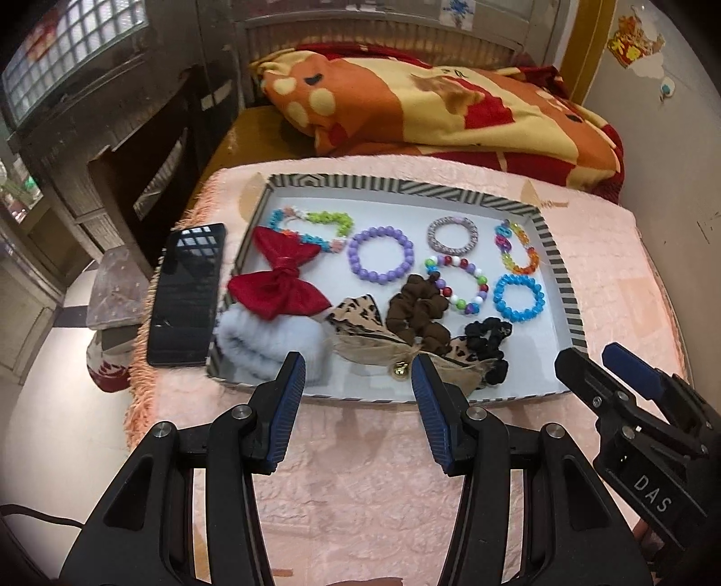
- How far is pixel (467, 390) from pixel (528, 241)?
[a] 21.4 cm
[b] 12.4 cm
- [a] 21.4 cm
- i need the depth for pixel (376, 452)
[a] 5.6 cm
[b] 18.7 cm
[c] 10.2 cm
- [b] 18.7 cm
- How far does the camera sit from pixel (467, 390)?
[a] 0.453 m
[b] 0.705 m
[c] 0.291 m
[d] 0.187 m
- [d] 0.187 m
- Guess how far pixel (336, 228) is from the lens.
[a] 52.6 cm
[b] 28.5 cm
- [b] 28.5 cm
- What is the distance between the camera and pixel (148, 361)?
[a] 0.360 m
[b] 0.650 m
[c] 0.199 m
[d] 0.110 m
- [c] 0.199 m
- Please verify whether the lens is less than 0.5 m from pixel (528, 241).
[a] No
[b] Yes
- [b] Yes
